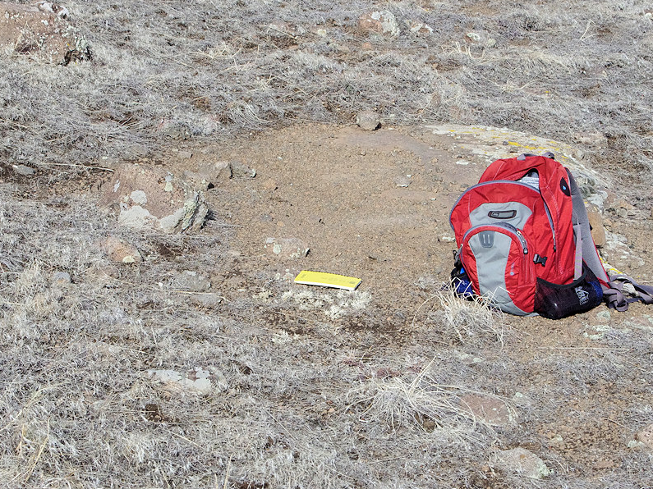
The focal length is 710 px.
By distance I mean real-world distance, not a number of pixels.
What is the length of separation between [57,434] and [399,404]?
3.89 feet

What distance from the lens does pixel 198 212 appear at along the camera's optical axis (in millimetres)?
3882

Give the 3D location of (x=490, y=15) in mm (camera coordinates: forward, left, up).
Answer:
(8144, -1852, 2588)

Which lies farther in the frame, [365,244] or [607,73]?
[607,73]

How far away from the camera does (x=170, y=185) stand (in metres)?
3.81

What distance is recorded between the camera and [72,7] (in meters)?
6.65

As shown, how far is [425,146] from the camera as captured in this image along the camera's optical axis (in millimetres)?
5212

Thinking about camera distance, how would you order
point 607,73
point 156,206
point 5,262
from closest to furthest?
1. point 5,262
2. point 156,206
3. point 607,73

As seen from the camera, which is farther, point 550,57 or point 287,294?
point 550,57

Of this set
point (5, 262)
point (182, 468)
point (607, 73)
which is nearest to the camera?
point (182, 468)

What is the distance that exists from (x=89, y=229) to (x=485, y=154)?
281 centimetres

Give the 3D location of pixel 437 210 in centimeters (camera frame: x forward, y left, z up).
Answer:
(435, -67, 21)

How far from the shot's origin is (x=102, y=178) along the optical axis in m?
4.24

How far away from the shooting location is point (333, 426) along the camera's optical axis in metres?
2.53

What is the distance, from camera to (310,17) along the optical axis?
24.3ft

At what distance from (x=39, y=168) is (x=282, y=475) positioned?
2785 millimetres

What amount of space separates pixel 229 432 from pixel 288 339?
0.70 metres

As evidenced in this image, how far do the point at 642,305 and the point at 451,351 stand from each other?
1.11 meters

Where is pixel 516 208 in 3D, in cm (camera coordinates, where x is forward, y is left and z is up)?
(331, -88, 16)

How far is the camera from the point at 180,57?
6076 mm

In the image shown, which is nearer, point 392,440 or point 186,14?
point 392,440

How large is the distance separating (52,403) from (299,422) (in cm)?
84

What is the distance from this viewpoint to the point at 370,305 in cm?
338
